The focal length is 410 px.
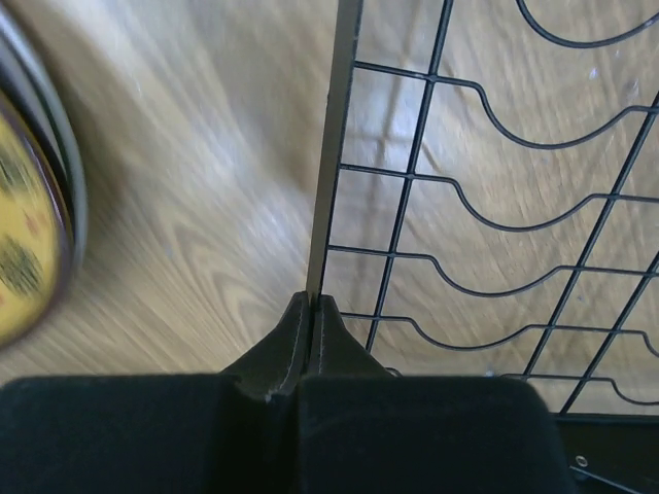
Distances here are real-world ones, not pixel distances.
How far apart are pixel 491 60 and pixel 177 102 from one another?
12.6cm

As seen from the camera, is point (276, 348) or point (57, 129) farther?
point (57, 129)

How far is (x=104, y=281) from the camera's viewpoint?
0.200 m

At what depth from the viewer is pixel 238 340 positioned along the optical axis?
22.5 centimetres

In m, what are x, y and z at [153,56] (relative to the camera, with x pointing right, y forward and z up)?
(-0.067, 0.150, 0.073)

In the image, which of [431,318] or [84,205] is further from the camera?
[431,318]

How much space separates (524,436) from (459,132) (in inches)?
6.38

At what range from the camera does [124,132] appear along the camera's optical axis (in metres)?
0.164

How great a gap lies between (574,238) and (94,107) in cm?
22.9

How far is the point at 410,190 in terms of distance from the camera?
0.611 feet

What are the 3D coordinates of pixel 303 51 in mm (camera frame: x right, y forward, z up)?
(-11, 153, 75)

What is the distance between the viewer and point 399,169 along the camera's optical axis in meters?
0.180

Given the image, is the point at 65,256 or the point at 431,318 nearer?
the point at 65,256

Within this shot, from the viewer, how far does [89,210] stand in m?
0.180

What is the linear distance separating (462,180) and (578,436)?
0.201m

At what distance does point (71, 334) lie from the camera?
0.216m

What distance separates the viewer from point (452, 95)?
165 mm

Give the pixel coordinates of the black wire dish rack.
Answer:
(336, 124)
